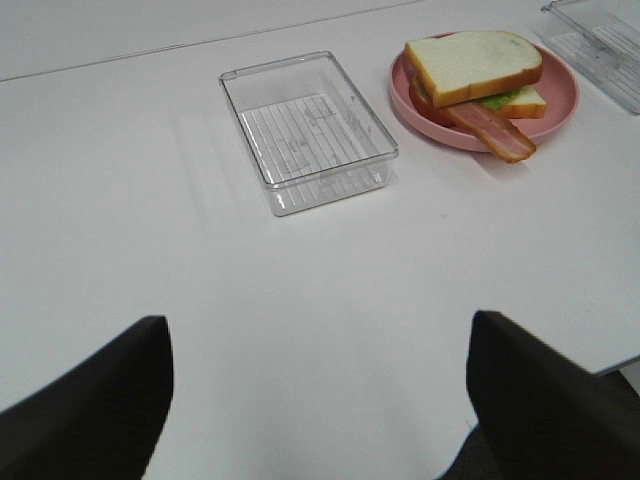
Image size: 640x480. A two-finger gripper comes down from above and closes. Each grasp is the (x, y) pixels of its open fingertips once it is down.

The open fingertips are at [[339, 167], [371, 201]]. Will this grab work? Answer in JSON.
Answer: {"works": true}

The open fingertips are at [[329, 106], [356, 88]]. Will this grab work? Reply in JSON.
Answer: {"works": true}

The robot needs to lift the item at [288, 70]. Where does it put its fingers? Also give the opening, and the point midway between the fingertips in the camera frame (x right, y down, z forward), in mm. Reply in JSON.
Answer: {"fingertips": [[222, 148], [264, 137]], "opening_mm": 47, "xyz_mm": [-80, -80, 526]}

